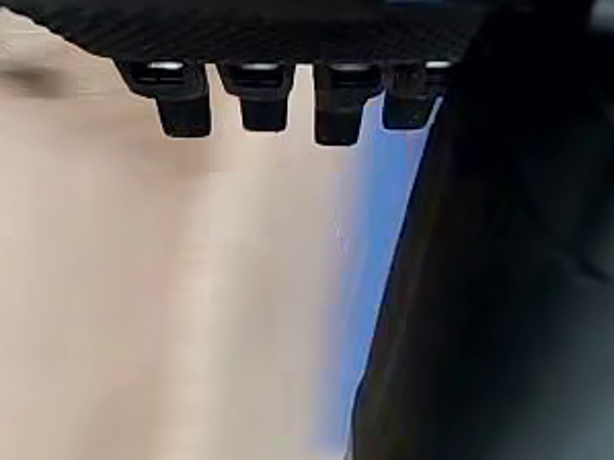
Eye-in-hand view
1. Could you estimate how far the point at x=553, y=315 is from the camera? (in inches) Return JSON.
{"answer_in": 1.8}
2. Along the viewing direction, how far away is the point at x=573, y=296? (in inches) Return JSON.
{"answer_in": 1.7}
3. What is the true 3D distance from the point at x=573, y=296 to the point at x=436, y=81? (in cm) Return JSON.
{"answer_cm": 7.5}
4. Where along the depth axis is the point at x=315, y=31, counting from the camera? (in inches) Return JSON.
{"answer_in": 2.6}
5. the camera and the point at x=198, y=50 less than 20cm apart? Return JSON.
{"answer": true}
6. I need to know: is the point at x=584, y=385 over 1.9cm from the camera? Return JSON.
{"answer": true}
